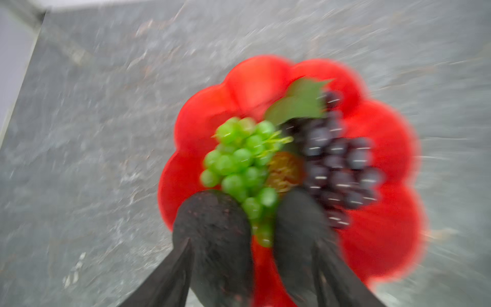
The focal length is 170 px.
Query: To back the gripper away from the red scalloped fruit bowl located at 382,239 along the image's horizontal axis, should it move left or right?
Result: left
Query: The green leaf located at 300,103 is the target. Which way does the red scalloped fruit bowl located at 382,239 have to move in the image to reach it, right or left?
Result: left
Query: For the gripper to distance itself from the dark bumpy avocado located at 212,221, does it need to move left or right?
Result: right
